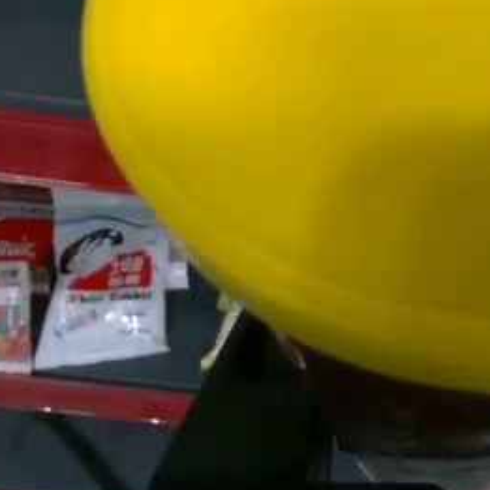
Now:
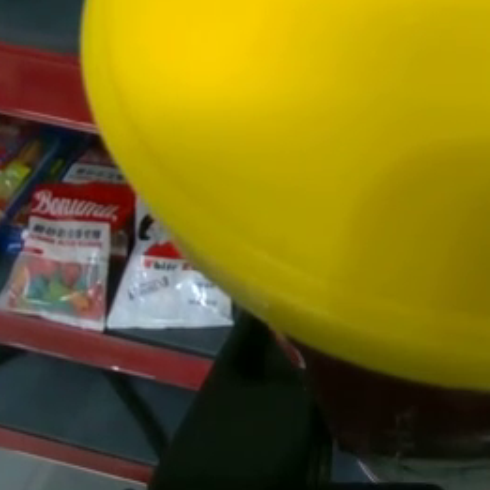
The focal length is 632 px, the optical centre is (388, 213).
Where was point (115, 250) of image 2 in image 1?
[36, 288]
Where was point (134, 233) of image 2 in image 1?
[55, 268]
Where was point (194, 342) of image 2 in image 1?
[130, 373]
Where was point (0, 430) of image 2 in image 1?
out of view
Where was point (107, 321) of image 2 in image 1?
[35, 363]
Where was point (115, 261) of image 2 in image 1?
[37, 299]
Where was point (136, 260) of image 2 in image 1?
[59, 295]
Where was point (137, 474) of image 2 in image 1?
out of view
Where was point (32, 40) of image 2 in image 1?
out of view
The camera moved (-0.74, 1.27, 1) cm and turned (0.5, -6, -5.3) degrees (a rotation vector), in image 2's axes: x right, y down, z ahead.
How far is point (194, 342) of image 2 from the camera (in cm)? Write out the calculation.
Same point in image 1: (130, 373)
Lens distortion: small
With the camera's turn undone = (130, 373) rotated by (-0.5, 6, 5.3) degrees = (191, 352)
Parallax in y = 352 - 342 = 10 px
Pixels from centre = 352 - 213 = 139 px
Depth = (focal length · move down - pixels from centre · move ahead) / parallax = (632 · 1.27 - 139 · 1) / 10 = (802.64 - 139) / 10 = 663.64 / 10 = 66.4 cm
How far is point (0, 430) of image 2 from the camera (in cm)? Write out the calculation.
Same point in image 1: out of view, so can't triangulate
Depth ≈ 100.6 cm
